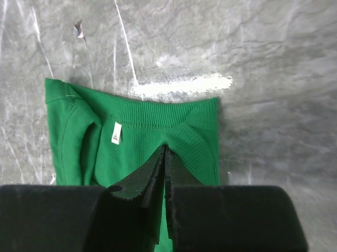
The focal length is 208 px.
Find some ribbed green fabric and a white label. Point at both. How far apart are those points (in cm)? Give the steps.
Ribbed green fabric: at (136, 141), depth ≈ 17.5 cm
White label: at (115, 133), depth ≈ 18.1 cm
Difference in the image plane ≈ 2.1 cm
Depth difference = 18.1 - 17.5 = 0.6 cm
Distance = sqrt(difference in the image plane^2 + depth difference^2) = sqrt(2.1^2 + 0.6^2) = 2.2 cm
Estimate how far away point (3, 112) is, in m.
0.265
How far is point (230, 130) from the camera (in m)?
0.147
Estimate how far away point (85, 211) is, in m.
0.031
